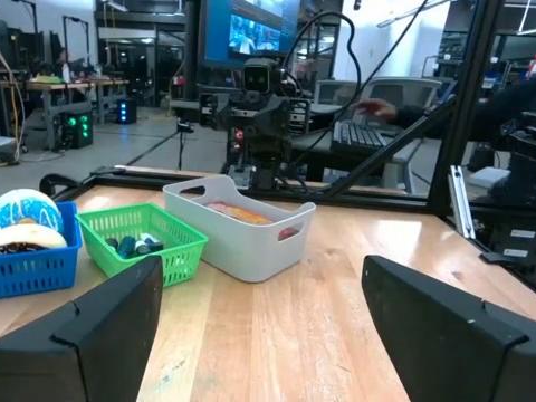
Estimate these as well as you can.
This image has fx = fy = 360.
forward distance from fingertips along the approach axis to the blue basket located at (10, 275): 23 cm
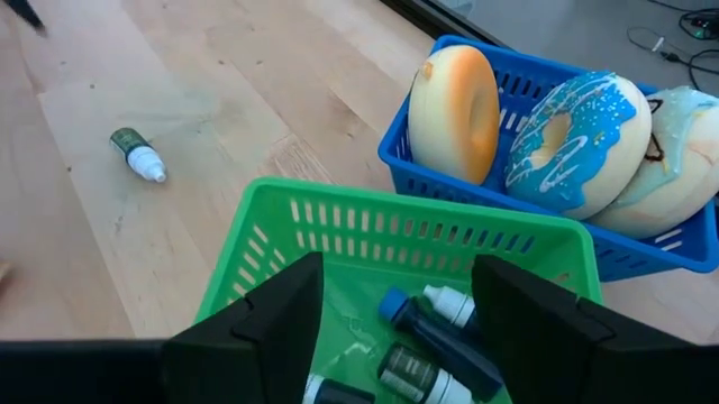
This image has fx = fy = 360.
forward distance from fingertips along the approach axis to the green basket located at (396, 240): 7 cm
